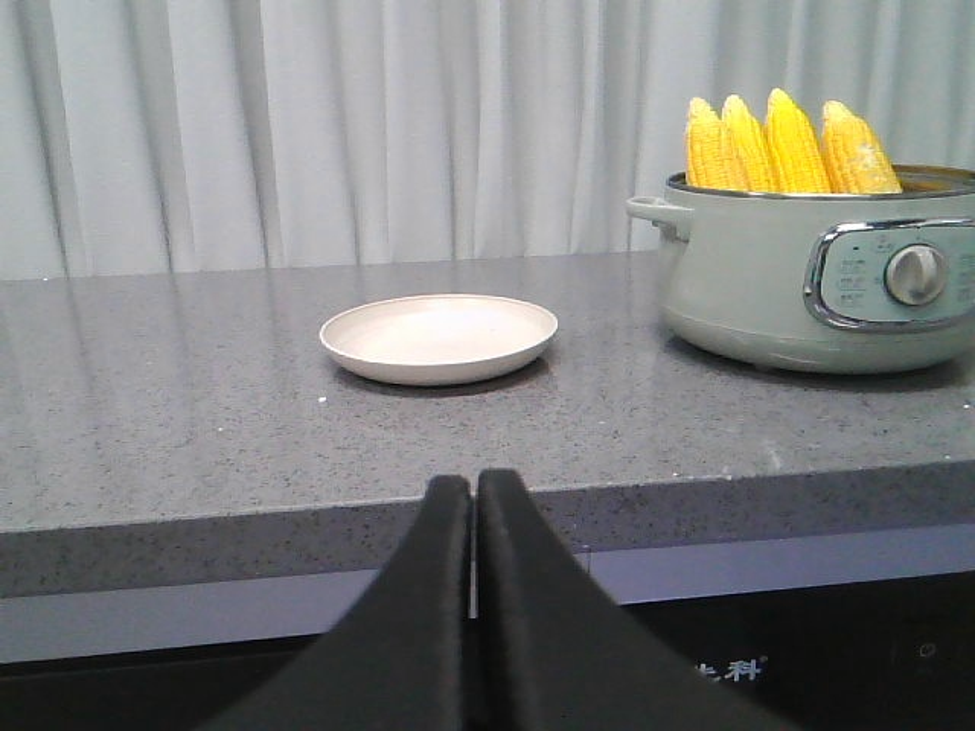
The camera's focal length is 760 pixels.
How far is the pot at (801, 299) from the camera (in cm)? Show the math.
Actual span: about 12.3 cm
Edges: (801, 195), (801, 370)
Span in pixels = 370 - 195 = 175 px
Depth = focal length * actual span / span in pixels = 760 * 12.3 / 175 = 53.4 cm
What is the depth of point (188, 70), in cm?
92.7
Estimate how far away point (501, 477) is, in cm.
11.2
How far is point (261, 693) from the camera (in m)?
0.064
